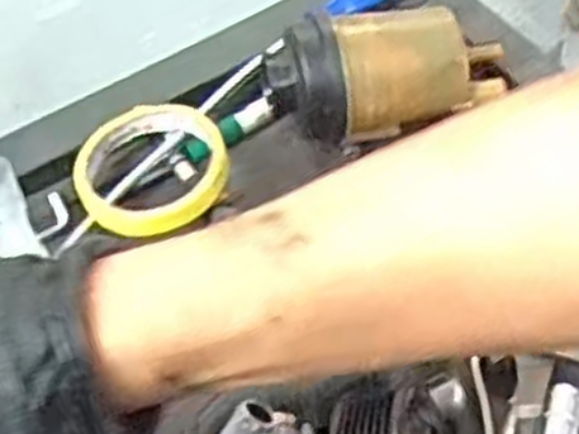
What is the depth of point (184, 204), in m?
0.572
